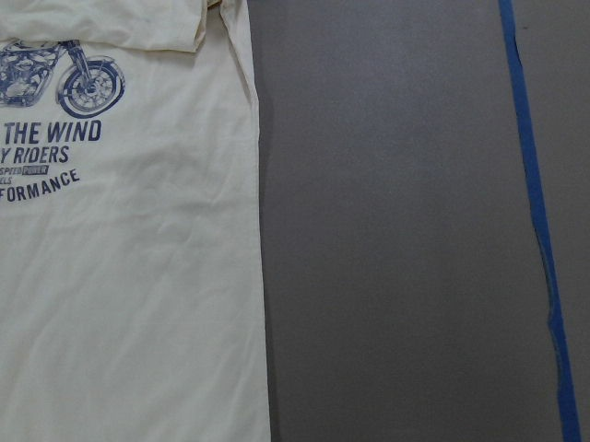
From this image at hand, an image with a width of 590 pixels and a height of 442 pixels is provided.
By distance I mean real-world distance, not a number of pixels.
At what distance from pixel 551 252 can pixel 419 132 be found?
0.383 feet

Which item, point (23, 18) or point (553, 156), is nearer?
point (553, 156)

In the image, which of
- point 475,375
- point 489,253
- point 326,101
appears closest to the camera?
point 475,375

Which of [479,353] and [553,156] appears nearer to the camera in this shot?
[479,353]

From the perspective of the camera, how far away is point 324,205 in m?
0.289

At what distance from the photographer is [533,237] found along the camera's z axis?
277mm

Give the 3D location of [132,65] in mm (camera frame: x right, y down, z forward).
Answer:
(-124, -117, 324)

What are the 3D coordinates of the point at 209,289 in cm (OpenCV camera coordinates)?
(-5.6, 4.5, 27.4)

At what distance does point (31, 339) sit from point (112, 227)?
85 mm

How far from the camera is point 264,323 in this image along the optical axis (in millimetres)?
267

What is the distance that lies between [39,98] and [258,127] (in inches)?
6.61

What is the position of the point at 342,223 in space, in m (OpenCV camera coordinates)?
(0.031, 0.002, 0.285)

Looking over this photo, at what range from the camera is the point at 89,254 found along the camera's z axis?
283mm

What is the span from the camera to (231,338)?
0.868 feet

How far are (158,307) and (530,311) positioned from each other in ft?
0.765

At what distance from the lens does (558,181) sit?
0.940ft

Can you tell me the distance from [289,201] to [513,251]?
14.9 centimetres

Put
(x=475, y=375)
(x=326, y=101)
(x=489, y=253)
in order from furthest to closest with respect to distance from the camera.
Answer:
(x=326, y=101) > (x=489, y=253) > (x=475, y=375)

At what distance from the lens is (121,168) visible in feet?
0.980

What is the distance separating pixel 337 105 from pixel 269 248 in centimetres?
11.6

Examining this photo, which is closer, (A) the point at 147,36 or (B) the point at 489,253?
(B) the point at 489,253

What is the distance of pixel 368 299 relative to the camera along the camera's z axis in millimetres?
270

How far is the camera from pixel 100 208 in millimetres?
292
